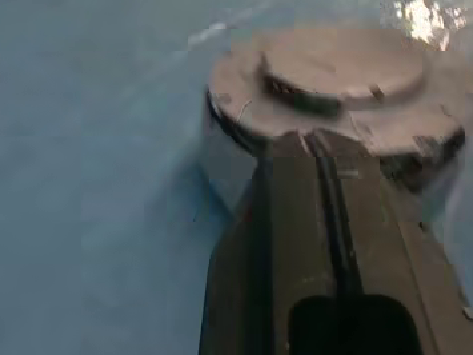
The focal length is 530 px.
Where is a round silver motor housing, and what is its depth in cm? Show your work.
Pixel: (375, 87)
Edges: (204, 125), (469, 96)
Span in the image = √((469 − 204)² + (125 − 96)²) = 267 px
Real span ≈ 8.7 cm
Distance = focal length × real span / span in the image = 530 × 8.7 / 267 = 17.3 cm
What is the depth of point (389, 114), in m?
0.16
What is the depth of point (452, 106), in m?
0.17
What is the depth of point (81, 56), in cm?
25.4
